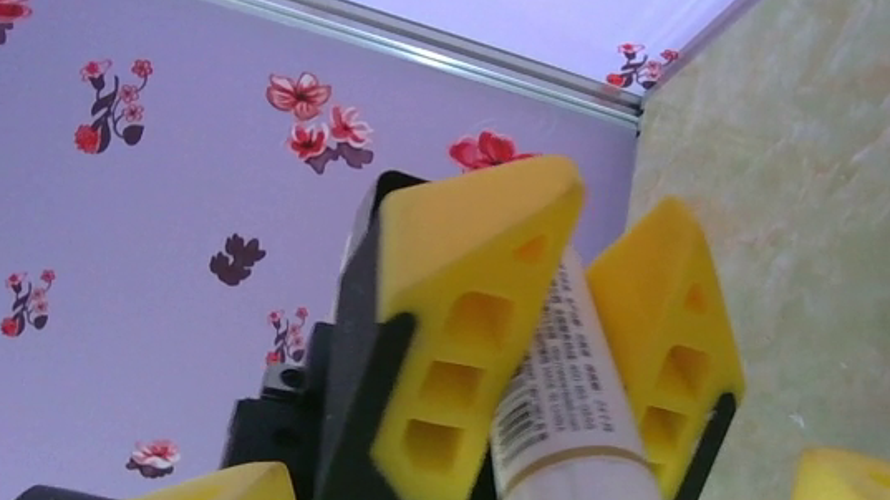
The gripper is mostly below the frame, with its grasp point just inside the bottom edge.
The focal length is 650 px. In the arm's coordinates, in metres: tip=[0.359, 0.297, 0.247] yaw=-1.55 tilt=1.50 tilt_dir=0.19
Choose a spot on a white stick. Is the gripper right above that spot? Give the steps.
White stick: at (575, 449)
Where the gripper would land: (542, 487)
Offset right in the picture: about 0.004 m
Offset up in the picture: about 0.005 m
Picture right, in the arm's axes = (cos(yaw), sin(yaw)) = (cos(-1.55), sin(-1.55)) = (0.021, -1.000)
Picture up, in the arm's axes = (-sin(yaw), cos(yaw)) = (1.000, 0.021)
Move = offset right * picture right + offset up * picture up = 0.004 * (0.021, -1.000) + 0.005 * (1.000, 0.021) = (0.005, -0.004) m
Goal = tip + move = (0.359, 0.297) + (0.005, -0.004) = (0.364, 0.293) m
Distance to move = sqrt(0.005^2 + (-0.004)^2) = 0.006 m
Lined up (within 0.02 m)? 0.006 < 0.02, so yes
